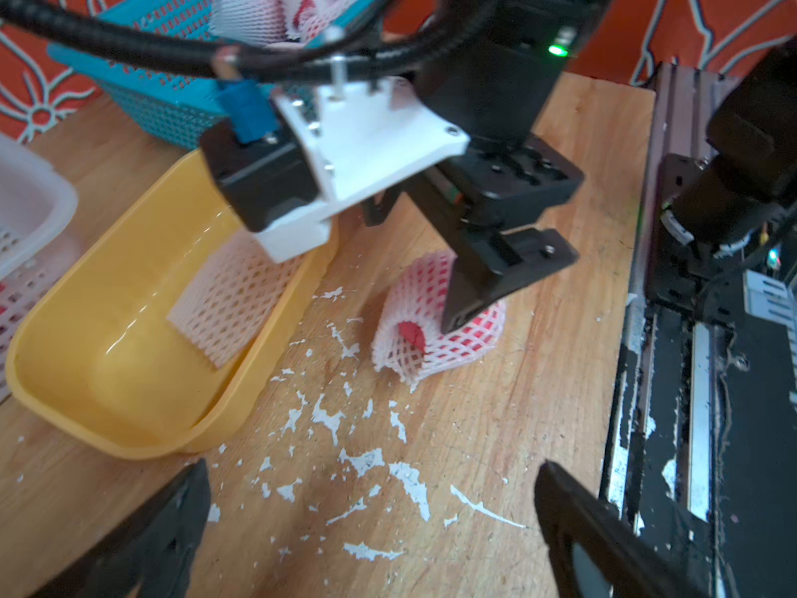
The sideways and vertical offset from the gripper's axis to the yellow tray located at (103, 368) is 22cm left and 9cm down.
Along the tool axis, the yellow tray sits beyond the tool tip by 15cm.
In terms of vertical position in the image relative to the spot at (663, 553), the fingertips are further up.
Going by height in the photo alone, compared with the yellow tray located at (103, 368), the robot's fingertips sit lower.
